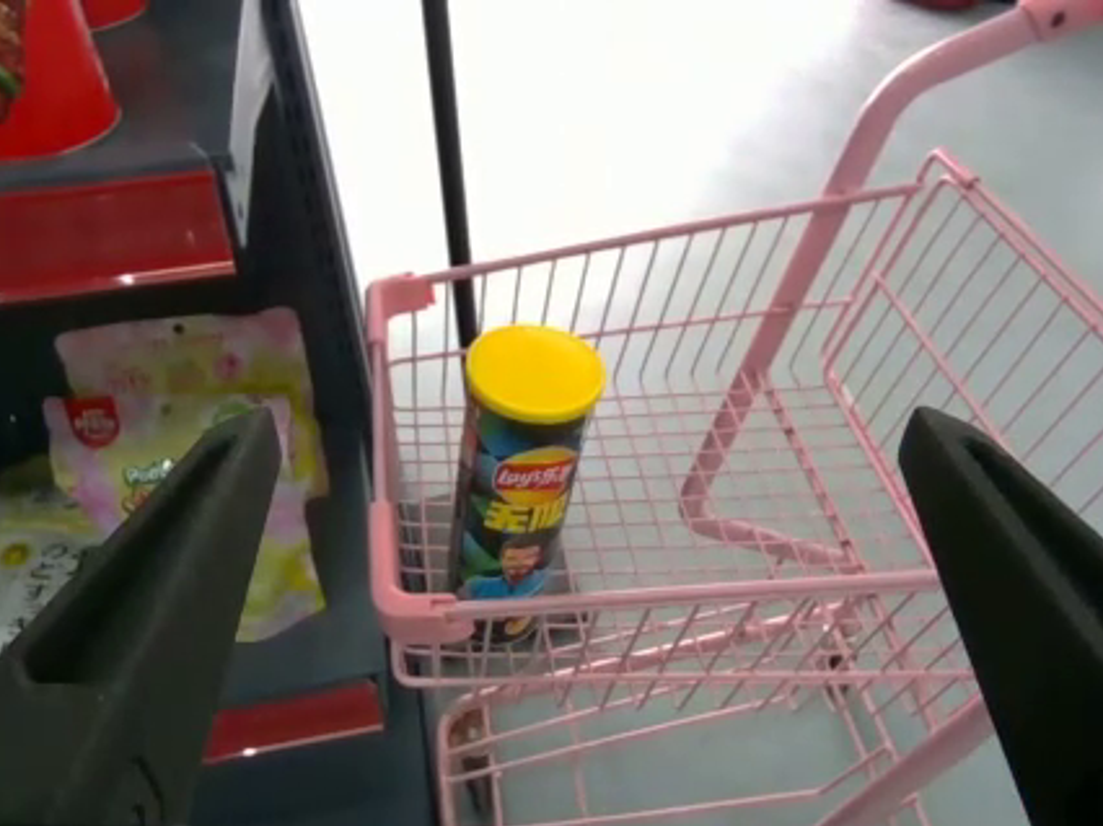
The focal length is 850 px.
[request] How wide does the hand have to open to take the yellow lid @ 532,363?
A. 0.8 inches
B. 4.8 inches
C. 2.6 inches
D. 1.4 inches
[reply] C.
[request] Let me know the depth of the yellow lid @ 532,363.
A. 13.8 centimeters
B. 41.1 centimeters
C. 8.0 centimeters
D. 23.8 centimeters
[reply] B.
